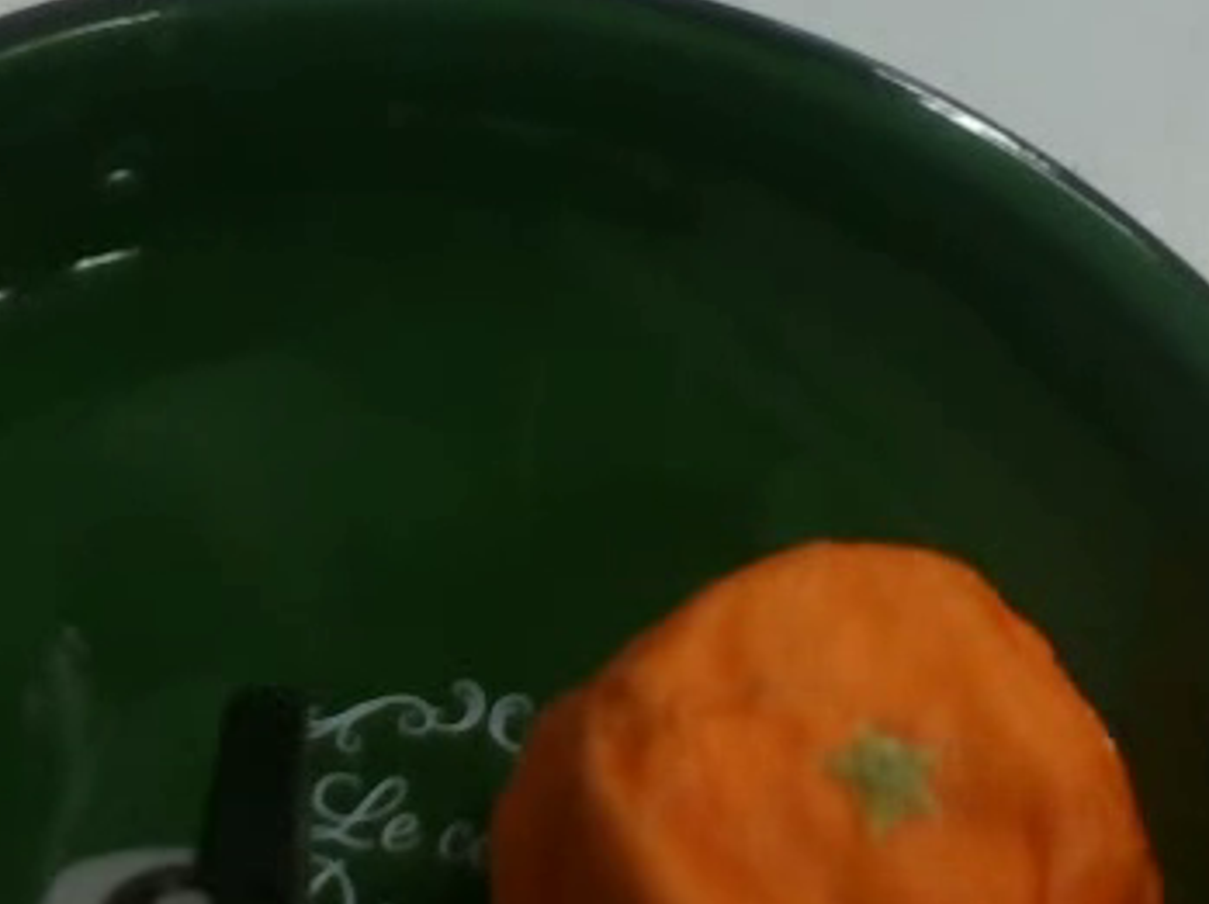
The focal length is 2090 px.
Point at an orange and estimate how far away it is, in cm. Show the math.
Pixel: (836, 860)
Edges: (489, 836), (1135, 793)
Apparent size = sqrt((1135 - 489)^2 + (836 - 793)^2) = 647 px
True size ≈ 6.2 cm
Depth = focal length * true size / apparent size = 2090 * 6.2 / 647 = 20.0 cm
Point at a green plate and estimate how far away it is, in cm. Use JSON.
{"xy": [375, 285], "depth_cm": 25.4}
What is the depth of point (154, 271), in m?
0.25
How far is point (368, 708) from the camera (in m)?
0.23
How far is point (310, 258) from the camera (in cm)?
25.5
